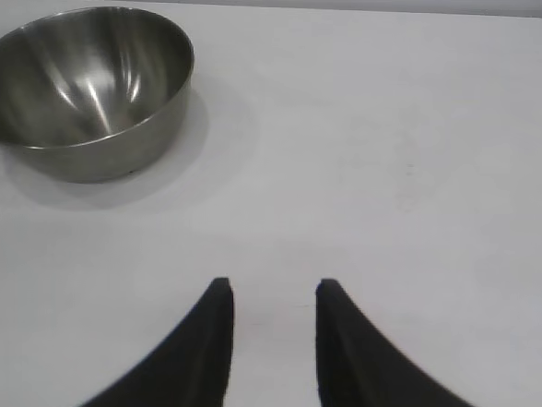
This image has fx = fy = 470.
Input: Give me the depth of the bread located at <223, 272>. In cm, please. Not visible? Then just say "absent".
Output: absent
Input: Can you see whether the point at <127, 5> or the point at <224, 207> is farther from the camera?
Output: the point at <127, 5>
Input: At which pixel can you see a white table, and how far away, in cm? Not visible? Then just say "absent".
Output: <394, 162>, 35.1 centimetres
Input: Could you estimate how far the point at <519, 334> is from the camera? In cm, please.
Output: around 26.6 centimetres
